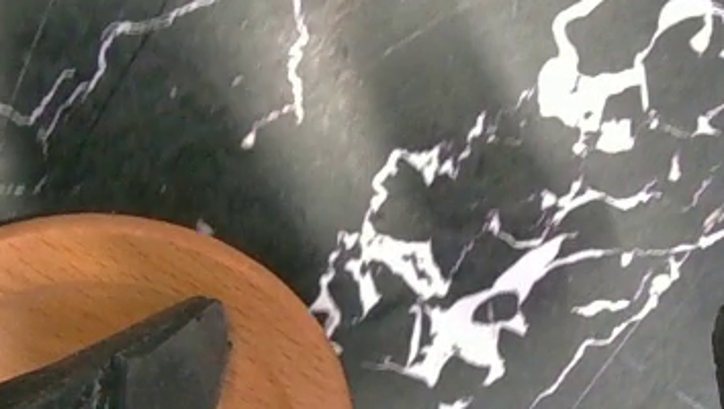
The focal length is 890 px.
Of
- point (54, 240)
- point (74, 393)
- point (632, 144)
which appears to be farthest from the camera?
point (632, 144)

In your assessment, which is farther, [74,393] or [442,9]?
[442,9]

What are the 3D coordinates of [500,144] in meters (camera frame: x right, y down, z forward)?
(0.026, -0.011, 0.167)

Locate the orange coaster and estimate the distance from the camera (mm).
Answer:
(254,407), 164 mm

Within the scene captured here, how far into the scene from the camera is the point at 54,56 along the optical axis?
0.496ft

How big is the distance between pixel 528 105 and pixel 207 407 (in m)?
0.078

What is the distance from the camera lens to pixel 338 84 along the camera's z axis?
159mm

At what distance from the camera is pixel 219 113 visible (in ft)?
0.516

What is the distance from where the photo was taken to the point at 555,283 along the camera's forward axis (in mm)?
176

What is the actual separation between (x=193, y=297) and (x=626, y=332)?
0.089 meters

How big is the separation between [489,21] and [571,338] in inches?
2.64

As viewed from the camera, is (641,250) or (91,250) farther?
(641,250)

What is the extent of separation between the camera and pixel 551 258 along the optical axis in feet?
0.572

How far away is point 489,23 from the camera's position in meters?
0.161

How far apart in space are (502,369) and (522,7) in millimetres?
72

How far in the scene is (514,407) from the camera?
18.1cm

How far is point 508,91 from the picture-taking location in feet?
0.540

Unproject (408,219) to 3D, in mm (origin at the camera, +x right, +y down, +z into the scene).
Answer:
(9, 3, 167)
